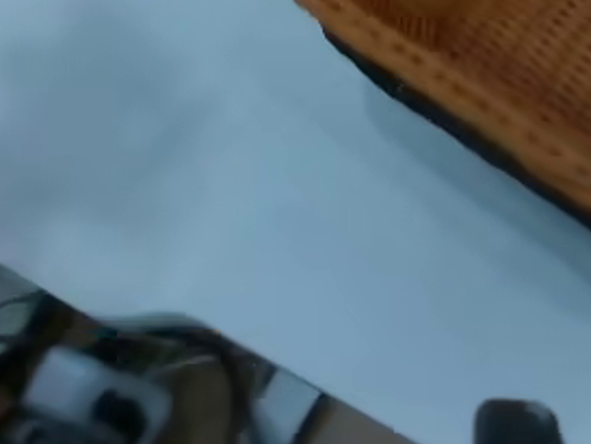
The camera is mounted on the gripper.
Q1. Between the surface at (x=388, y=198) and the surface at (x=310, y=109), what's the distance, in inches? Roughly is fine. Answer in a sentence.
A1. The actual distance between the surface at (x=388, y=198) and the surface at (x=310, y=109) is close to 3 in.

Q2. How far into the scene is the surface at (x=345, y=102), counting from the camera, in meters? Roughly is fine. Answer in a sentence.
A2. Measured from the camera, the surface at (x=345, y=102) is 0.69 m away.

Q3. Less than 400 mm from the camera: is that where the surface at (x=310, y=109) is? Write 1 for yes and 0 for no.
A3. 0

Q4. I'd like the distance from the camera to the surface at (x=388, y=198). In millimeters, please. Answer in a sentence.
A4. In this image, the depth of the surface at (x=388, y=198) is roughly 655 mm.

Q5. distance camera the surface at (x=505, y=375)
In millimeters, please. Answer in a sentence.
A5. Seen from the camera, the surface at (x=505, y=375) lies at a depth of 596 mm.

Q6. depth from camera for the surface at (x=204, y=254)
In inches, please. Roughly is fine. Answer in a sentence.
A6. The surface at (x=204, y=254) sits 27 in from the camera.

